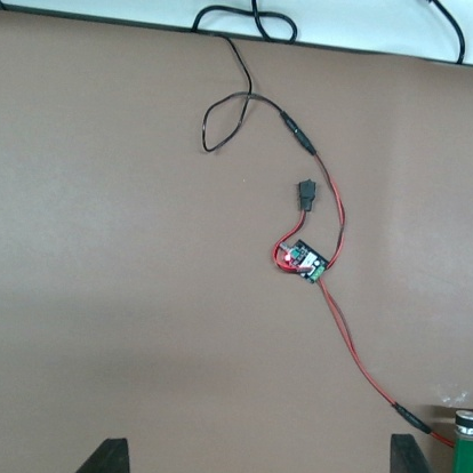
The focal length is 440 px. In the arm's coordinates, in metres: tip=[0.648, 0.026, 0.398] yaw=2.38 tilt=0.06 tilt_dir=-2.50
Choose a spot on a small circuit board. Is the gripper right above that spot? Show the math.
Small circuit board: pixel (311, 263)
Going straight down, the gripper lands at: (279, 319)
Error right in the picture ≈ 0.041 m
Error up in the picture ≈ 0.071 m
Picture right, in the arm's axes = (cos(yaw), sin(yaw)) = (cos(2.38), sin(2.38)) = (-0.724, 0.690)
Picture up, in the arm's axes = (-sin(yaw), cos(yaw)) = (-0.690, -0.724)
Move = error right × picture right + error up × picture up = 0.041 × (-0.724, 0.690) + 0.071 × (-0.690, -0.724) = (-0.079, -0.023) m
New position = tip + move = (0.648, 0.026) + (-0.079, -0.023) = (0.569, 0.003) m
Distance to move = √((-0.079)² + (-0.023)²) = 0.082 m
Lined up (within 0.02 m)? 0.082 ≥ 0.02, so no
